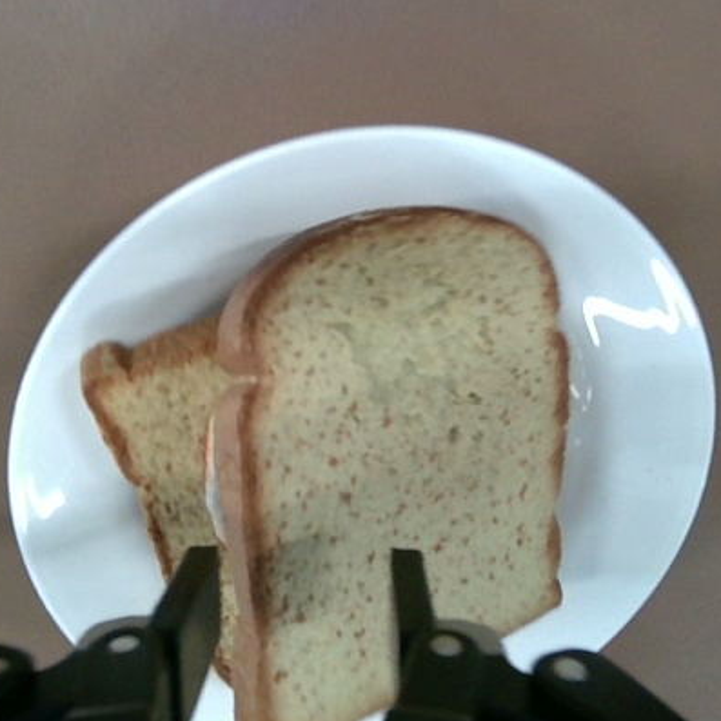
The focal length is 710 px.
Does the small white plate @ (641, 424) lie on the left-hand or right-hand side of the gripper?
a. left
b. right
b
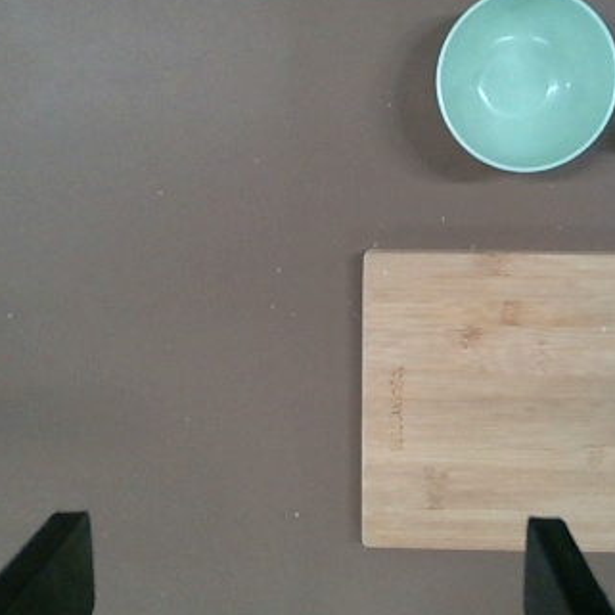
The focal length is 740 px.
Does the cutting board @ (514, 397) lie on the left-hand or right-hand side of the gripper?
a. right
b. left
a
